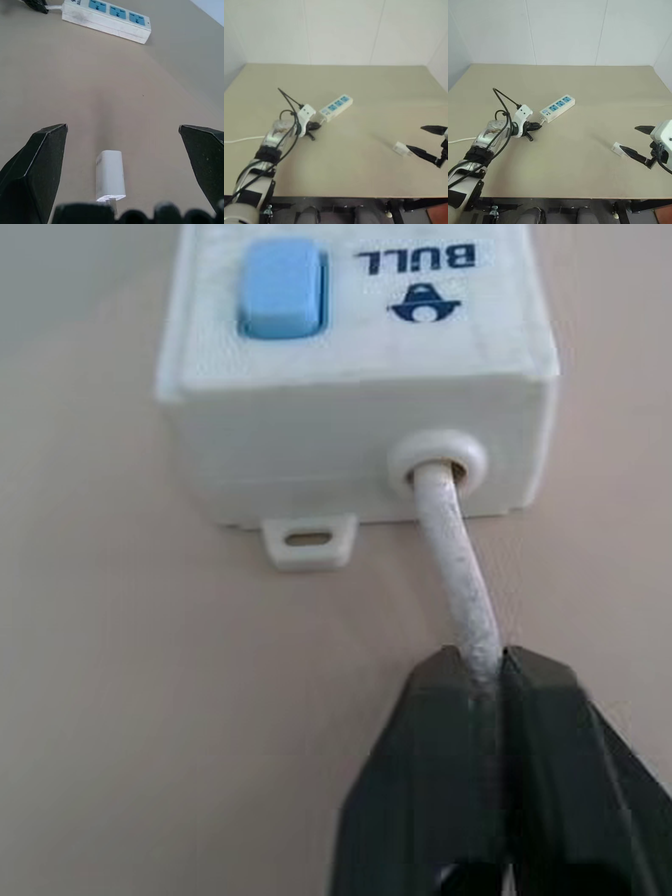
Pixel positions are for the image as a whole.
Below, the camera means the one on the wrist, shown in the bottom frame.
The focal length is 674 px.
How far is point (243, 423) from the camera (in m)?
0.100
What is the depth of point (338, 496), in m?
0.110
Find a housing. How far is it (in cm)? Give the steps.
Pixel: (355, 365)
Edge pixels: (156, 389), (557, 389)
Size in pixels = 557 - 156 = 401 px
True size ≈ 5.8 cm
Depth = focal length * true size / size in pixels = 674 * 5.8 / 401 = 9.7 cm
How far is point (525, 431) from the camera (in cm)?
10.3
